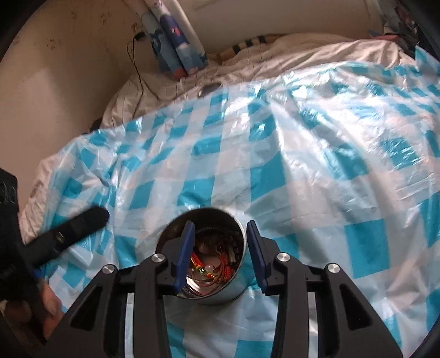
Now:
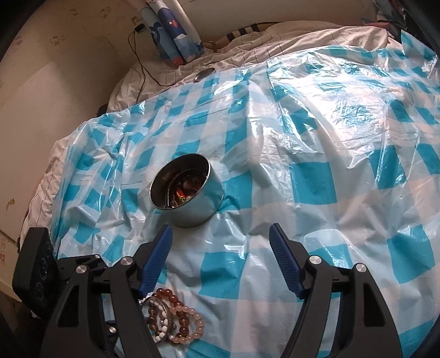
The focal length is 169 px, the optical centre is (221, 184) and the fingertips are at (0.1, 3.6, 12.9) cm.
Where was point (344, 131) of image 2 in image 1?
[394, 175]
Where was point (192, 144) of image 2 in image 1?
[203, 182]
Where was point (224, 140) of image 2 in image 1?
[249, 181]
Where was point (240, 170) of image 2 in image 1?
[280, 230]
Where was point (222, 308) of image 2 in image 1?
out of view
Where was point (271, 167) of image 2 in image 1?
[325, 233]
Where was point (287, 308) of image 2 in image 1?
out of view
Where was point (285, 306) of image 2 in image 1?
out of view
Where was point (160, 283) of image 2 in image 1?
out of view
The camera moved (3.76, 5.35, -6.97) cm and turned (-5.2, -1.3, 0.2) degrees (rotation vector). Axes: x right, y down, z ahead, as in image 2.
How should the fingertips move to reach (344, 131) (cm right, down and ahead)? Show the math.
Match in image 1: (394, 175)
Lens distortion: too large to triangulate
Estimated depth ≈ 18.2 cm
Right of the camera ≈ 17.4 cm
Down from the camera ≈ -7.5 cm
Offset = (right, down, depth) − fingertips = (17.4, -7.5, 18.2) − (0.1, 3.6, 12.9) = (17.3, -11.1, 5.3) cm
Is that point where the fingertips would close? no
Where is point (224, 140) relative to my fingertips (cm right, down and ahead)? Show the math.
Match in image 1: (249, 181)
Lens distortion: small
Corrected for the turn = (249, 181) rotated by (5.2, 1.3, -0.2) degrees = (253, 165)
Shift in x = 253 − 224 = 29 px
Pixels from centre = 253 − 221 = 32 px
Depth = (focal length × move right − pixels from centre × move ahead) / shift = (169 × 3.76 − 32 × (-6.97)) / 29 = (635.44 − (-223.04)) / 29 = 858.48 / 29 = 29.6 cm
Right of the camera ≈ 0.7 cm
Down from the camera ≈ -7.9 cm
Offset = (right, down, depth) − fingertips = (0.7, -7.9, 29.6) − (0.1, 3.6, 12.9) = (0.6, -11.5, 16.7) cm
Is that point where the fingertips would close? no
